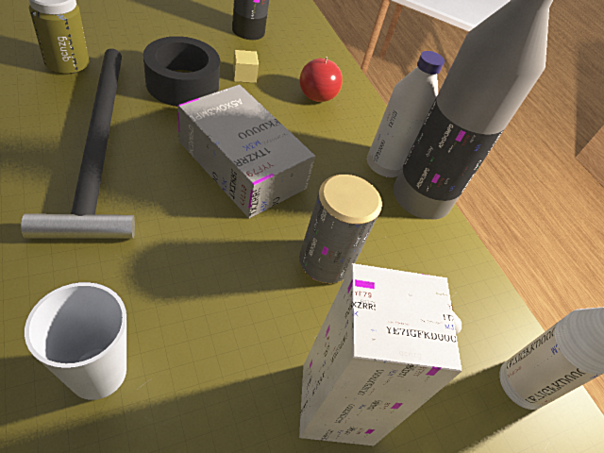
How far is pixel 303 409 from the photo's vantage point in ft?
1.451

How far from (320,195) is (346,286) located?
151 mm

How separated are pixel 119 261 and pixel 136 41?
1.423ft

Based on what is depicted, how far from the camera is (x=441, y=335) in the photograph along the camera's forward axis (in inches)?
12.33

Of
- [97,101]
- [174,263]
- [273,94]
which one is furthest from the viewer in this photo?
[273,94]

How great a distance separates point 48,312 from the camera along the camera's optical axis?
0.379 metres

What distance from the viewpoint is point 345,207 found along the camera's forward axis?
1.525 ft

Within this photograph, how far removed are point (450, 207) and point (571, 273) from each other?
1226mm

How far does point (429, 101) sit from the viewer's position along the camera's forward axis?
1.928 feet

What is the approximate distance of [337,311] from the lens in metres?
0.360

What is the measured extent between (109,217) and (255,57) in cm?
37.0

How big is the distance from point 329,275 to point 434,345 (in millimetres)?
233

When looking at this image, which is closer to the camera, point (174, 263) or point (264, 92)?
point (174, 263)

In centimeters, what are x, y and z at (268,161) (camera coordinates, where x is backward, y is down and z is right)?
(-56.8, -7.8, -4.0)

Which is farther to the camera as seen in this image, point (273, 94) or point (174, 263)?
point (273, 94)

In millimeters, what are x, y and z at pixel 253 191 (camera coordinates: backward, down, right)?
(-550, -41, -57)

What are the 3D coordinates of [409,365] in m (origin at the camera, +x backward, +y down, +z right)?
(-0.298, 0.088, 0.068)

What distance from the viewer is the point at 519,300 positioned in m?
0.588

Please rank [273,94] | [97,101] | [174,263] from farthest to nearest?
[273,94] → [97,101] → [174,263]

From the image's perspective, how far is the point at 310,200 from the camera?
24.71 inches

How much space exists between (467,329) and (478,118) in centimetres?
24.2

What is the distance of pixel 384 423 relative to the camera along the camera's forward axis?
39.2cm
